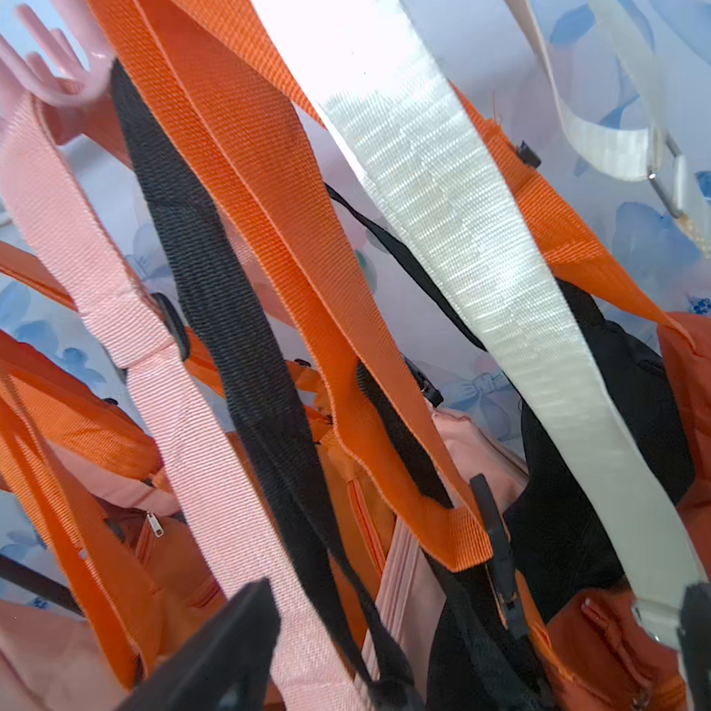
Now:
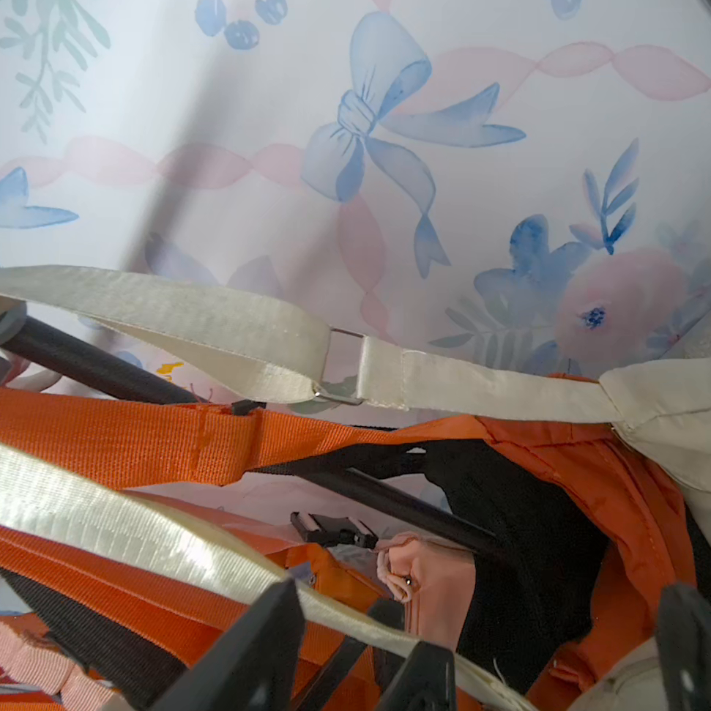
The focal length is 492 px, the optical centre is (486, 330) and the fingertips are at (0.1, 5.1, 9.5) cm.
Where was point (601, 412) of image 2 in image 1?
out of view
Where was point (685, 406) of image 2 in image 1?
out of view
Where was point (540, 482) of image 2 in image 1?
[686, 419]
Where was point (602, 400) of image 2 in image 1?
out of view
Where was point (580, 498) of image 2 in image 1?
out of view
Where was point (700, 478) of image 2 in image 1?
out of view
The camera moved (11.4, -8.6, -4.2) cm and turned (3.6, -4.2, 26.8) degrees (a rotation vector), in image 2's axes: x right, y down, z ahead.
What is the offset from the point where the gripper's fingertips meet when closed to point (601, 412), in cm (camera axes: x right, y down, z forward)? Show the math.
Same point in image 1: out of view, so can't triangulate
Estimated depth ≈ 26.3 cm
Right of the camera ≈ 6.1 cm
Down from the camera ≈ 4.1 cm
Offset = (right, down, depth) - fingertips = (6.1, 4.1, 26.3) - (0.1, 5.1, 9.5) = (6.0, -1.0, 16.8) cm
Between the fingers? no
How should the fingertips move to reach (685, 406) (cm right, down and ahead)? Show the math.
Same point in image 1: out of view, so can't triangulate
Estimated depth ≈ 26.6 cm
Right of the camera ≈ 10.8 cm
Down from the camera ≈ 3.8 cm
Offset = (right, down, depth) - fingertips = (10.8, 3.8, 26.6) - (0.1, 5.1, 9.5) = (10.7, -1.3, 17.1) cm
Between the fingers? no
